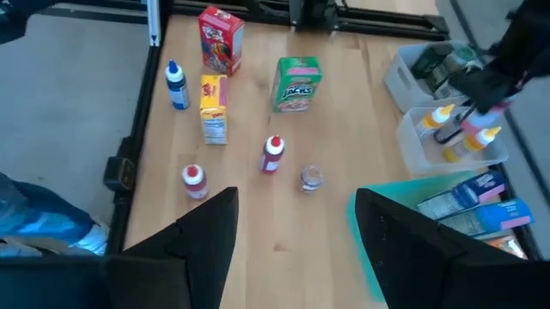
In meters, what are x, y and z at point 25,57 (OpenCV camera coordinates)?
(-1.371, -0.528, 1.530)

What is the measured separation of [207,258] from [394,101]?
2.172 ft

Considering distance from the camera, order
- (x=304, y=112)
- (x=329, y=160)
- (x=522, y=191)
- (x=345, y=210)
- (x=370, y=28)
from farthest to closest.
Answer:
(x=522, y=191) → (x=370, y=28) → (x=304, y=112) → (x=329, y=160) → (x=345, y=210)

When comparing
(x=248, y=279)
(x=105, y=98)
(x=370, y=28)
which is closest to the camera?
(x=248, y=279)

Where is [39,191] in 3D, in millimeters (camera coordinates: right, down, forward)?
(-633, 106, 747)

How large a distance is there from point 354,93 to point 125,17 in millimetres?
1735

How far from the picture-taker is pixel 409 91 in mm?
591

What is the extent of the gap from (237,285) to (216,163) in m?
0.212

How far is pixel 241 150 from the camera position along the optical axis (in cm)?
53.8

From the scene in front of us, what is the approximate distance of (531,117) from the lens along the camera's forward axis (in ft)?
6.165

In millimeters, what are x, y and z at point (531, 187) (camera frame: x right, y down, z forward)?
(1519, 206, 1629)

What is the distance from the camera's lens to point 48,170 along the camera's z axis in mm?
1285

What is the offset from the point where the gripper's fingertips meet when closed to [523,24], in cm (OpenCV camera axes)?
(26.4, -15.9, 19.5)

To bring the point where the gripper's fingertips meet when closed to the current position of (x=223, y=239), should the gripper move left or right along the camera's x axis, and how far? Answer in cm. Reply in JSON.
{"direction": "left", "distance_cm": 2.6}

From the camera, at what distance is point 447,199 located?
0.458 metres

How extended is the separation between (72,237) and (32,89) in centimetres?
101.8

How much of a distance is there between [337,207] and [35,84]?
1.738 metres

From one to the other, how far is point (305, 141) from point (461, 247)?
50.7 cm

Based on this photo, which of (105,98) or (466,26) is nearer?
(105,98)

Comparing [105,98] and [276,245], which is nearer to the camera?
[276,245]

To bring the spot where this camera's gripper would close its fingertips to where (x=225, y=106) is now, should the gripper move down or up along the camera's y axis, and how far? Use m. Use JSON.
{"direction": "up", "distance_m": 0.090}

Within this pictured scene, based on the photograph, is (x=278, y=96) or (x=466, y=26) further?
(x=466, y=26)

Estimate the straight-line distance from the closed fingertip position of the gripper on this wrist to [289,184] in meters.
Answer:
0.414

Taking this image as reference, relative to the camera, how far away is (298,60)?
48.8 cm

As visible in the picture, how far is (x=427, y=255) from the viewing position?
0.065 metres

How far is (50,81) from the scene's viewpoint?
1.487m

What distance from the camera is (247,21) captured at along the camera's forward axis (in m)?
0.691
